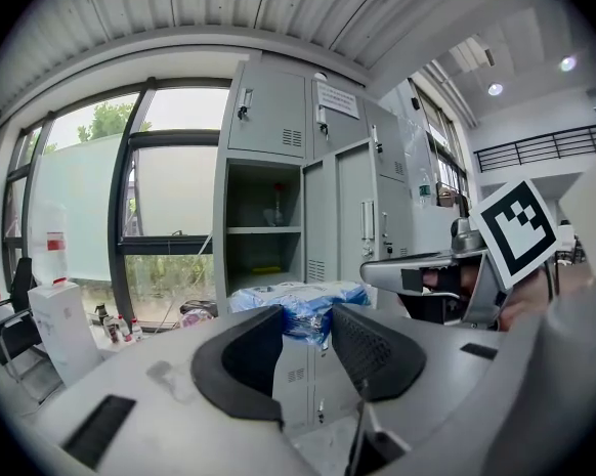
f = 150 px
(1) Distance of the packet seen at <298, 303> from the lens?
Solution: 0.10 metres
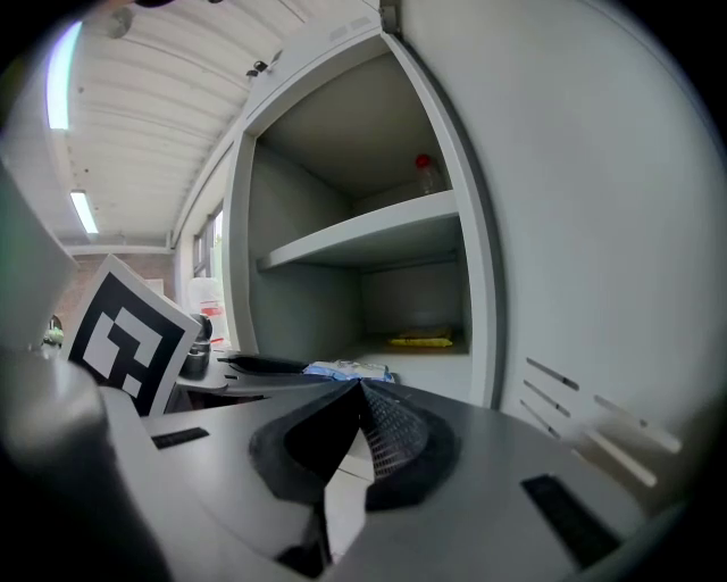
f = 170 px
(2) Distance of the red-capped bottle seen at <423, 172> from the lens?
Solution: 0.33 metres
